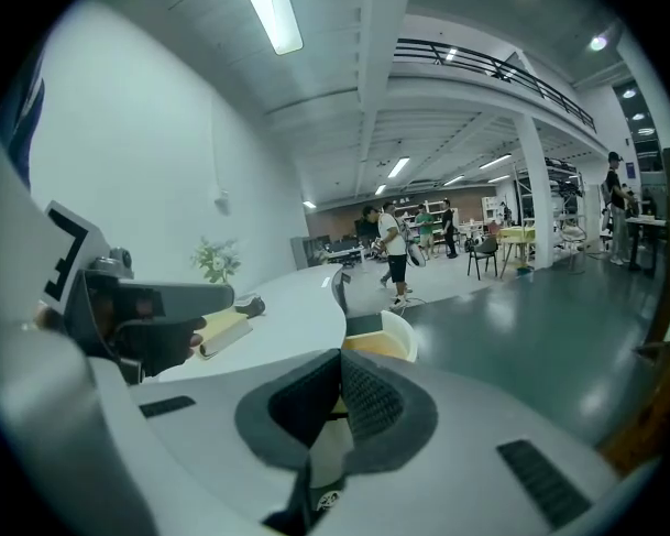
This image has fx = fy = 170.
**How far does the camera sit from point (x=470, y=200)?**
about 4.26 m

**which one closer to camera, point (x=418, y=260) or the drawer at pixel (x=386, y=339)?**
the drawer at pixel (x=386, y=339)

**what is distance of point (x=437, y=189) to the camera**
about 4.47 m

